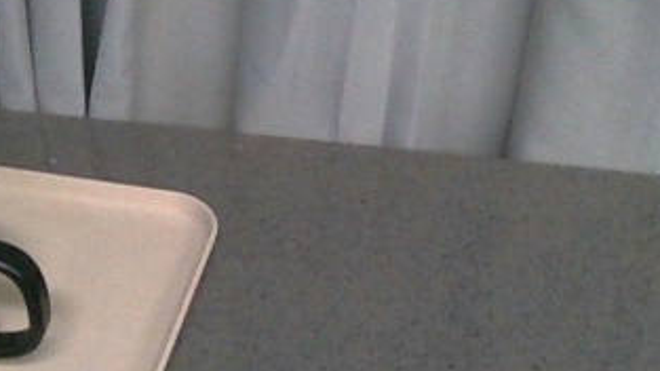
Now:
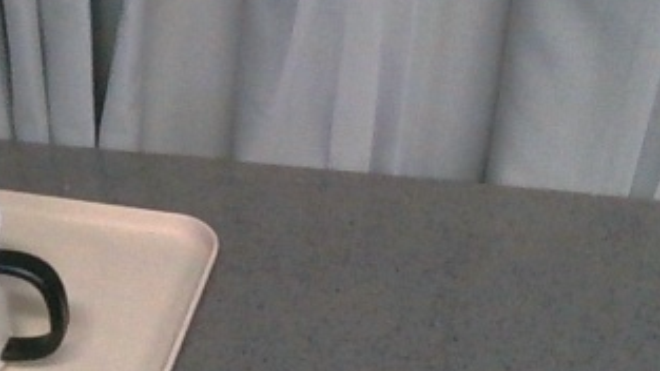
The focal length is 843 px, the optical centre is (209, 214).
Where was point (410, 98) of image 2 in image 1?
[427, 65]
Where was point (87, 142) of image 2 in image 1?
[77, 110]
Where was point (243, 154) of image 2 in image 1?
[245, 125]
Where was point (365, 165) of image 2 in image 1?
[377, 138]
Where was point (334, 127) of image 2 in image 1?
[344, 97]
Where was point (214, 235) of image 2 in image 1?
[212, 215]
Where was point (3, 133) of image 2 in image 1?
out of view
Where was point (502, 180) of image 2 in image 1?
[526, 155]
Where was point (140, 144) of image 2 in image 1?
[134, 113]
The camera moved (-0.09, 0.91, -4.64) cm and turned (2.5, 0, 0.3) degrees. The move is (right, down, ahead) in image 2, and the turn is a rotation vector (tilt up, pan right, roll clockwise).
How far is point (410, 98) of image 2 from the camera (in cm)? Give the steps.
In image 1: (427, 65)
Lens distortion: small
Corrected for the turn = (427, 65) rotated by (-2.5, 0, -0.3) degrees = (425, 102)
Disparity in x = 425 - 410 = 15 px
Pixels from centre = 425 - 209 = 216 px
Depth = (focal length * move right - pixels from centre * move ahead) / disparity = (843 * (-0.09) - 216 * (-4.64)) / 15 = (-75.87 - (-1002.24)) / 15 = 926.37 / 15 = 61.8 cm
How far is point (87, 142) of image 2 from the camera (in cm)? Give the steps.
In image 1: (77, 110)
Lens distortion: small
Corrected for the turn = (77, 110) rotated by (-2.5, 0, -0.3) degrees = (77, 148)
Disparity in x = 77 - 87 = -10 px
Pixels from centre = 77 - 209 = -132 px
Depth = (focal length * move right - pixels from centre * move ahead) / disparity = (843 * (-0.09) - (-132) * (-4.64)) / (-10) = (-75.87 - 612.48) / (-10) = -688.35 / (-10) = 68.8 cm
